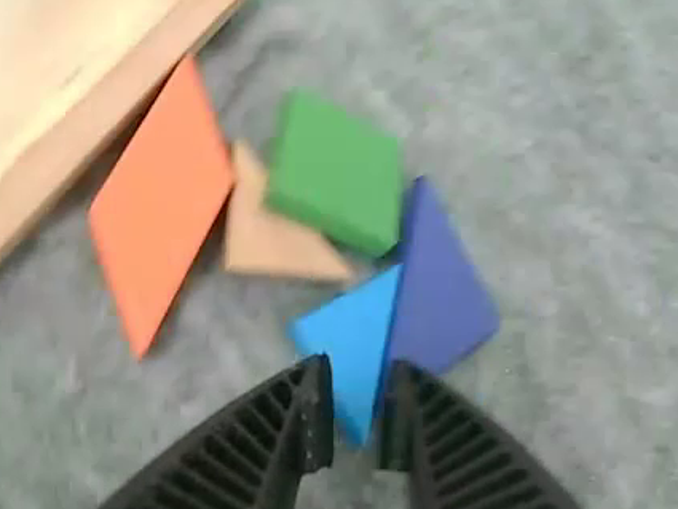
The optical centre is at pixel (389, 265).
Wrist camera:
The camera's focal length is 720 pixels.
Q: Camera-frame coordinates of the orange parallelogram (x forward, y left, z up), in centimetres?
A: [16.5, 5.3, 1.5]
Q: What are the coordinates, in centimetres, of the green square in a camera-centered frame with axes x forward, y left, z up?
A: [18.3, 1.3, 2.3]
